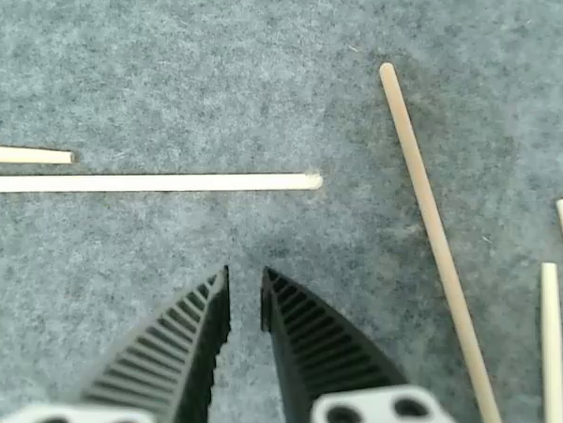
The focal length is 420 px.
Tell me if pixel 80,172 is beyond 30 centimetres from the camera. No
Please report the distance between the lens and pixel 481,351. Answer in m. Approximately 0.179 metres
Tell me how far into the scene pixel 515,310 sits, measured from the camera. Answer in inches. Approximately 7.1 inches
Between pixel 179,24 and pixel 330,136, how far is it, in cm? Approximately 8.3 centimetres
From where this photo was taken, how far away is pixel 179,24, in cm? Approximately 18.7 centimetres
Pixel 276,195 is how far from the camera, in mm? Approximately 181 millimetres
